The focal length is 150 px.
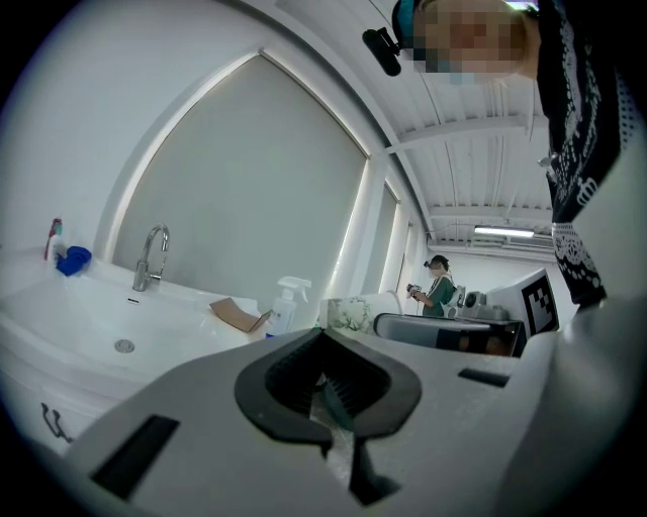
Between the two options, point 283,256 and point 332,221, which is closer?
point 283,256

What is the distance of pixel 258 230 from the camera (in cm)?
90.1

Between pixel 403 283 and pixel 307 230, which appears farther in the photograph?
pixel 403 283

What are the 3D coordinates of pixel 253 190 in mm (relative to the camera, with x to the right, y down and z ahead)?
(-413, -391, 843)

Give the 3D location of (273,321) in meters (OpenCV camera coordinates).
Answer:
(-0.122, 0.173, 0.361)

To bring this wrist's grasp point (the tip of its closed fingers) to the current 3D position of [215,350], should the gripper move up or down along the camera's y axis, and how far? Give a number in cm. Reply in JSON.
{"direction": "down", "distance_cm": 20.0}

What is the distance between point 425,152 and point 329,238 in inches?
73.38

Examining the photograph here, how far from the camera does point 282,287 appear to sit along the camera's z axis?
39.3cm

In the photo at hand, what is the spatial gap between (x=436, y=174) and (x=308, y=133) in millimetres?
2075

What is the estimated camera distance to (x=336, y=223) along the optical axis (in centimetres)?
138.8

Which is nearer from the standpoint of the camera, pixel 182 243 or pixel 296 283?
pixel 296 283

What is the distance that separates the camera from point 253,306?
0.68 m

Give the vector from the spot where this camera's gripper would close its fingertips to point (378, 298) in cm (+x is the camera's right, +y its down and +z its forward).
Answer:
(5.5, -0.5, 4.7)

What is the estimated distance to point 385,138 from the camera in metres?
1.58

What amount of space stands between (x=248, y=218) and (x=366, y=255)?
1.10 metres

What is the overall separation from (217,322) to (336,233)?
1.16 m

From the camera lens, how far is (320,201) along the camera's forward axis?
1.23m

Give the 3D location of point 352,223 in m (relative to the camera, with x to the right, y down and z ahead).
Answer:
(0.322, -0.318, 1.532)

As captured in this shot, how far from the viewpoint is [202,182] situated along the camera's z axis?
0.64 m

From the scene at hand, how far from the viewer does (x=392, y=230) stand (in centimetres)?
229.7

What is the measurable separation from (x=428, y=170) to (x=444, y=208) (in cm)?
110.9

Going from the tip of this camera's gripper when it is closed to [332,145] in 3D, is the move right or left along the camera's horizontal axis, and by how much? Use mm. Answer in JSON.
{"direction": "right", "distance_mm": 96}

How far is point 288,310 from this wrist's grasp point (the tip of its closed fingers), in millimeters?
291

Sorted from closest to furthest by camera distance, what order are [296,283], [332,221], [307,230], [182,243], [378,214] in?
[296,283] < [182,243] < [307,230] < [332,221] < [378,214]

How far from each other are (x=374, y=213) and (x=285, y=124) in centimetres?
116.2

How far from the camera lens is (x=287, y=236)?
1052mm

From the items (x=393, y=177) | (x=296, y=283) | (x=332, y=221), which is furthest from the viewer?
(x=393, y=177)
